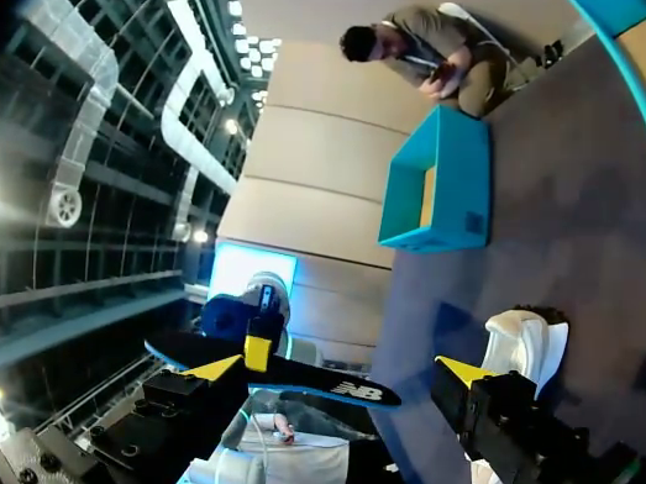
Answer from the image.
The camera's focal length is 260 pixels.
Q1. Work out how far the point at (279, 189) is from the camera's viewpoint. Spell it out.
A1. Eight feet.

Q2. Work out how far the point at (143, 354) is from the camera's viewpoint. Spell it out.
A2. Fifteen feet.

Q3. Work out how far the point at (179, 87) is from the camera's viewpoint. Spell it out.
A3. Thirteen feet.

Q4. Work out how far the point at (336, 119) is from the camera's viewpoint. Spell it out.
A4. Eight feet.

